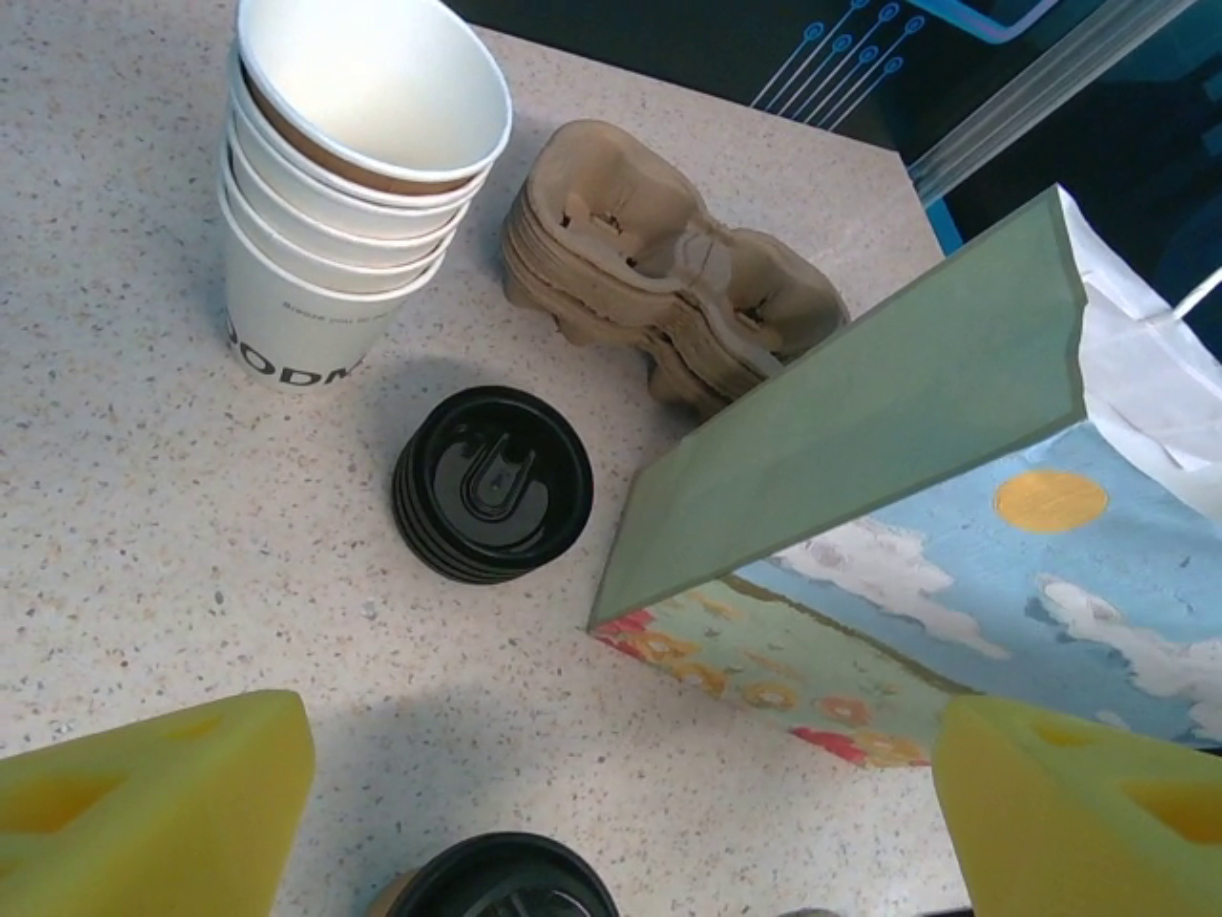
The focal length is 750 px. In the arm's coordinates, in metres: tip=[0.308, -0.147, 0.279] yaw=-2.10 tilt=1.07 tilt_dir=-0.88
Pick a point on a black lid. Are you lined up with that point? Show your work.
Black lid: pixel (493, 476)
Going straight down, the gripper lands at: (274, 811)
Offset right in the image ≈ 0.064 m
Offset up in the image ≈ 0.148 m
Image right, in the arm's axes = (cos(yaw), sin(yaw)) = (cos(-2.10), sin(-2.10)) = (-0.505, -0.863)
Image up, in the arm's axes = (-sin(yaw), cos(yaw)) = (0.863, -0.505)
Move = offset right × image right + offset up × image up = 0.064 × (-0.505, -0.863) + 0.148 × (0.863, -0.505) = (0.095, -0.130) m
New position = tip + move = (0.308, -0.147) + (0.095, -0.130) = (0.403, -0.277) m
Distance to move = √(0.095² + (-0.130)²) = 0.161 m
Lined up (within 0.02 m)? 0.161 ≥ 0.02, so no
